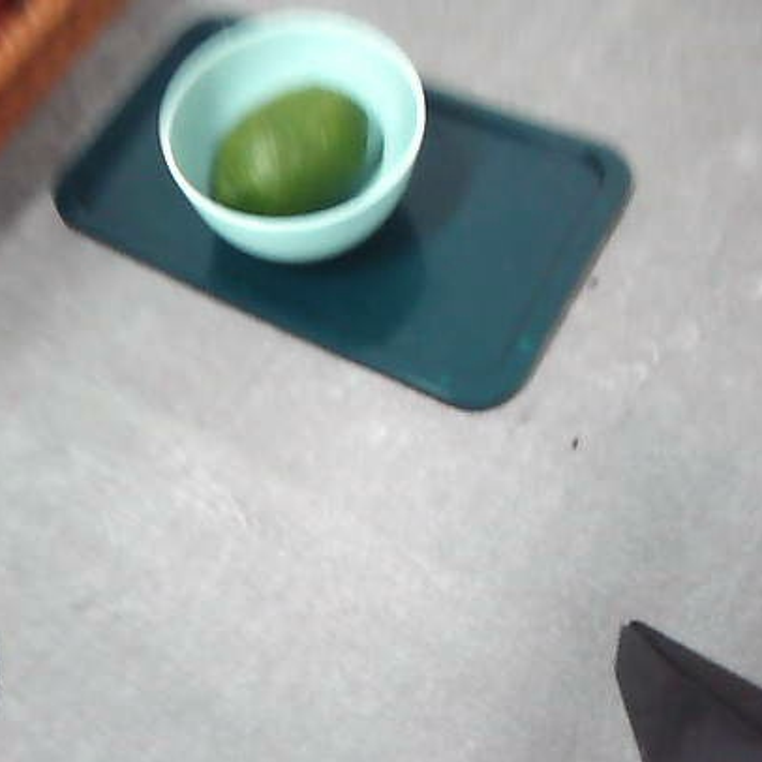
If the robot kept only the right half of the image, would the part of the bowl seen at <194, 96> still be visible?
no
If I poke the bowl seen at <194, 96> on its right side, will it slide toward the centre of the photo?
no
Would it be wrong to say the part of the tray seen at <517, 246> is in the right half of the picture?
no
